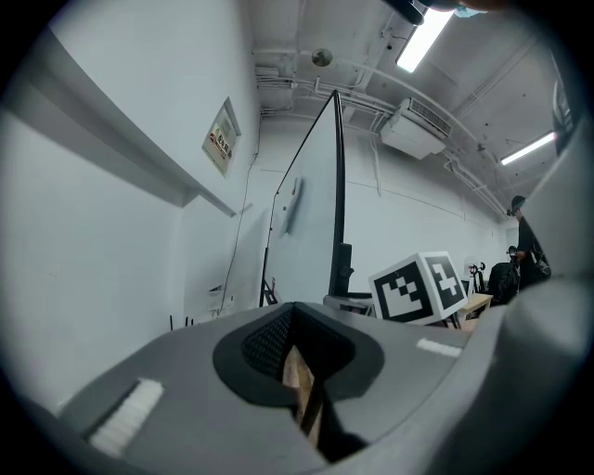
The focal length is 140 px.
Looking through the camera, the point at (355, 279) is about 1.64m away.
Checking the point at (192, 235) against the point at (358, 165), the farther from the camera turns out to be the point at (358, 165).
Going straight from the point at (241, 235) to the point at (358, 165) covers 1.89m.
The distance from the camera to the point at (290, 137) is 1.80m.
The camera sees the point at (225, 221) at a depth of 1.35m.
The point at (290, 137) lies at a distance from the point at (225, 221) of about 1.50m.
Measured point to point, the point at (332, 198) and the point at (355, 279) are 1.63m apart.
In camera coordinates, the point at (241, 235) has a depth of 1.58m.
